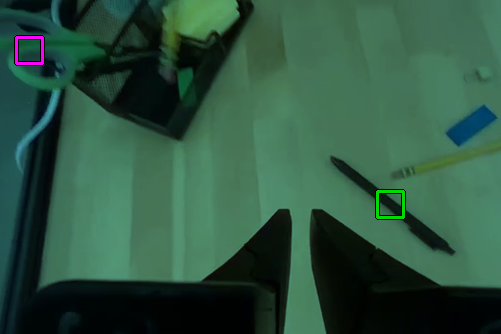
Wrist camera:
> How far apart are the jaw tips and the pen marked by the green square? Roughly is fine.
0.21 m
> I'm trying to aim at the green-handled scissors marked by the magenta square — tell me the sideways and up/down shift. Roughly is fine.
left: 0.20 m, up: 0.06 m
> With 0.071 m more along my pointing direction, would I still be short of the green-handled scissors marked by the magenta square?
yes
